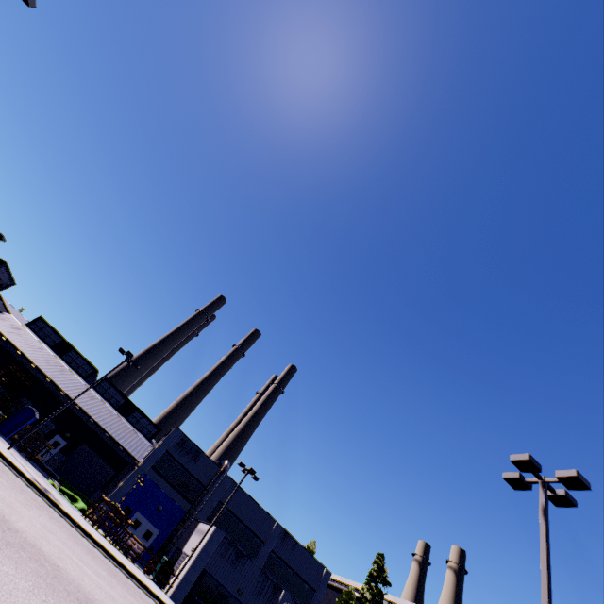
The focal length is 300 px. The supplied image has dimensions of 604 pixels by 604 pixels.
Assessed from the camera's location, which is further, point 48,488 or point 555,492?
point 48,488

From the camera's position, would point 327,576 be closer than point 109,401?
Yes

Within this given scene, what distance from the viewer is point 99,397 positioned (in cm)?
3800

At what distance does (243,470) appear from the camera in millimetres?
29047

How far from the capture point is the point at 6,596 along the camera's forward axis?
601cm

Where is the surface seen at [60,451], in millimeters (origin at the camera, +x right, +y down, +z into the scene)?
(-27222, 16887, 34094)

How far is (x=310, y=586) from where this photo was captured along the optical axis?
111ft

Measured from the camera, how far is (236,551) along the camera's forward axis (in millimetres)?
25328

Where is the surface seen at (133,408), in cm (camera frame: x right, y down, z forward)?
(-2341, 1475, 4197)

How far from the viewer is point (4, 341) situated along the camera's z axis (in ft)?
118

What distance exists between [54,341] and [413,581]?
2808 inches

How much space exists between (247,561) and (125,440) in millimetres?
18575

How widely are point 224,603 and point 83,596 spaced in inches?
791

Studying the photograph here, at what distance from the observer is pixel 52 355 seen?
37.2 meters

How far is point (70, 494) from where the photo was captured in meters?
25.5

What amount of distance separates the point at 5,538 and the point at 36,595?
2553 mm

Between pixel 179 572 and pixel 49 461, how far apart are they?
19161 mm

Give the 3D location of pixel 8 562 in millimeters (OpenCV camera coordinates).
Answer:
(-7160, 6376, 7379)

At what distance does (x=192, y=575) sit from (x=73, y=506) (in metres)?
11.5

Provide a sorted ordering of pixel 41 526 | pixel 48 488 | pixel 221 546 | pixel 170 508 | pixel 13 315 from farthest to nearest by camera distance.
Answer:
pixel 13 315
pixel 170 508
pixel 221 546
pixel 48 488
pixel 41 526

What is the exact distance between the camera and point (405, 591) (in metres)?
53.7

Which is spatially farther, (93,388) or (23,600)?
(93,388)

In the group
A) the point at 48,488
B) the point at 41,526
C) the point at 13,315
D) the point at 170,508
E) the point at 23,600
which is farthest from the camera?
the point at 13,315
